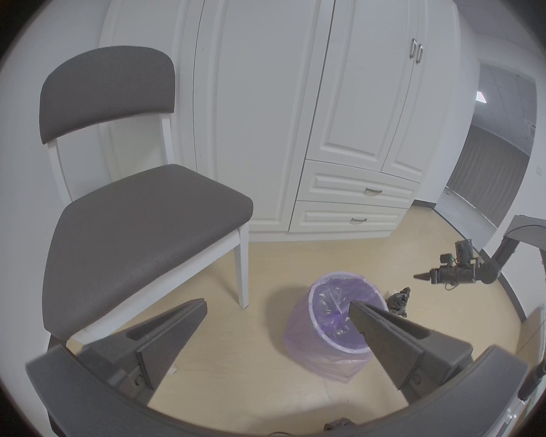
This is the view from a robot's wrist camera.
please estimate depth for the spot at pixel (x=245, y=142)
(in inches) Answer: 20.0 in
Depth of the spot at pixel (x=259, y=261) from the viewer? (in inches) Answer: 28.2 in
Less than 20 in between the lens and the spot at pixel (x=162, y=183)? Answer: yes
